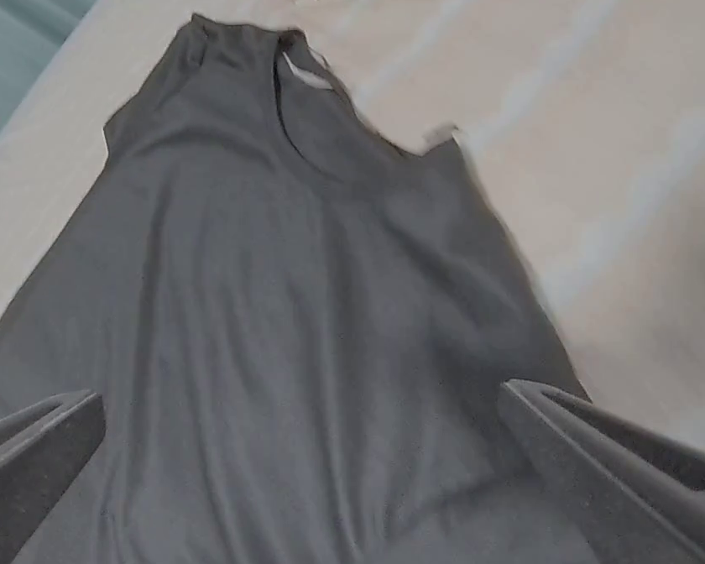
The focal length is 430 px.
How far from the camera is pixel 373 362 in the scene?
19.7 cm

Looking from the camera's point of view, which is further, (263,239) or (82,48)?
(82,48)

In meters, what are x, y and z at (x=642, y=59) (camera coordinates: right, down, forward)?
(0.136, -0.092, 0.164)

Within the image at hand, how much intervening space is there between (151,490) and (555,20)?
0.35 meters

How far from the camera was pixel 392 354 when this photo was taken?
0.19m

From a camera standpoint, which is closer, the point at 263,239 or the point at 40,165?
the point at 263,239

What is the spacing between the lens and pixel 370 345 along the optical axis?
200 mm

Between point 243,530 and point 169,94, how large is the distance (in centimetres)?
35.5

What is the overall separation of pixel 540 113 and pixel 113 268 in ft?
1.10

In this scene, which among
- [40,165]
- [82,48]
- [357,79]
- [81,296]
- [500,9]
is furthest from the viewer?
[82,48]

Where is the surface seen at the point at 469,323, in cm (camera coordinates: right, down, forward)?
(4.7, 1.7, 17.7)

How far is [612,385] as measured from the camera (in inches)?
5.88

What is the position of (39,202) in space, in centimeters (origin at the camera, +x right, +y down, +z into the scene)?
(-47.1, -10.1, 54.8)

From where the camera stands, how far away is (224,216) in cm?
28.3

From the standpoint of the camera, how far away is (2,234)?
630mm

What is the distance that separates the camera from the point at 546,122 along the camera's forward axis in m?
0.18

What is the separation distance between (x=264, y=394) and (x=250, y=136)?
17.7 centimetres

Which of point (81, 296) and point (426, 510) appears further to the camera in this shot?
point (81, 296)

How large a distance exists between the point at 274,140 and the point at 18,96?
1.67 metres

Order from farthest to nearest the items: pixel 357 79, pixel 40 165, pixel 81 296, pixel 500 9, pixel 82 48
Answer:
pixel 82 48 > pixel 40 165 > pixel 81 296 > pixel 357 79 > pixel 500 9

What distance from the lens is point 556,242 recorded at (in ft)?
0.57

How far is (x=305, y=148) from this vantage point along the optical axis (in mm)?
256

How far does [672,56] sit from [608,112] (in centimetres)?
4.2
